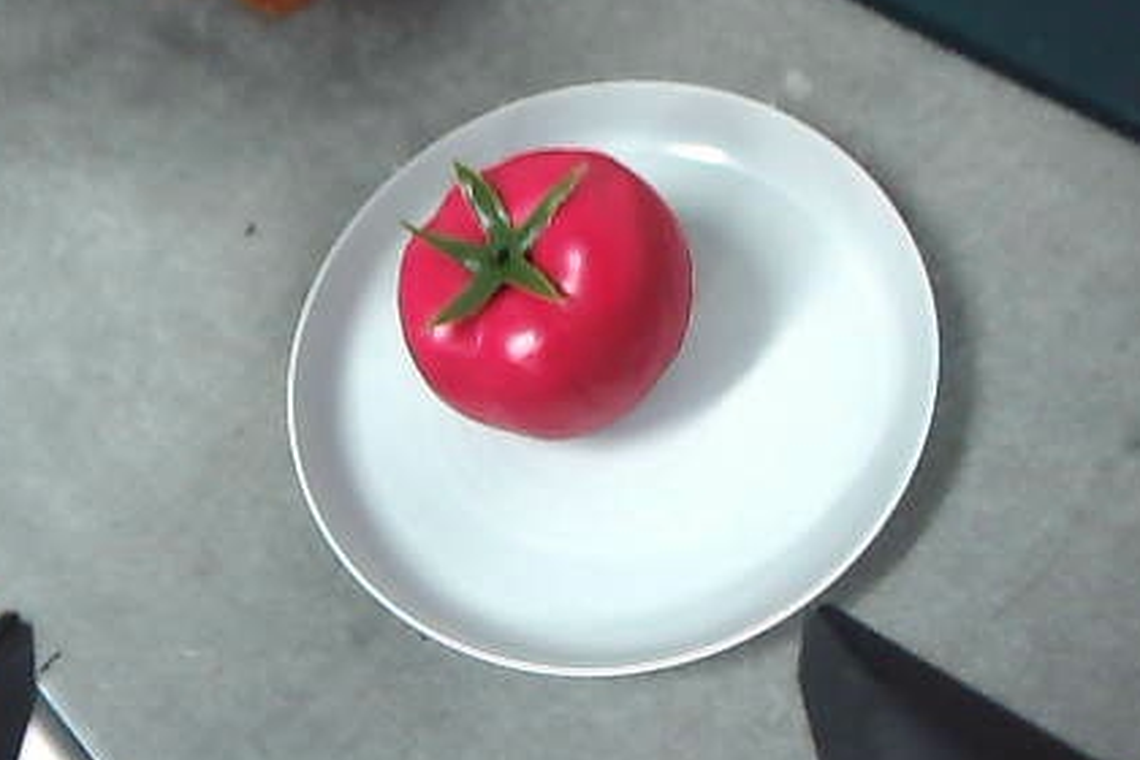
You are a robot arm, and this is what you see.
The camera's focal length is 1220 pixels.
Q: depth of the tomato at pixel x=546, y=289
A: Roughly 30.8 centimetres.
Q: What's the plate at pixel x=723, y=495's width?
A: Roughly 18.5 centimetres.
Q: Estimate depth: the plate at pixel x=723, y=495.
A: Roughly 33.7 centimetres.
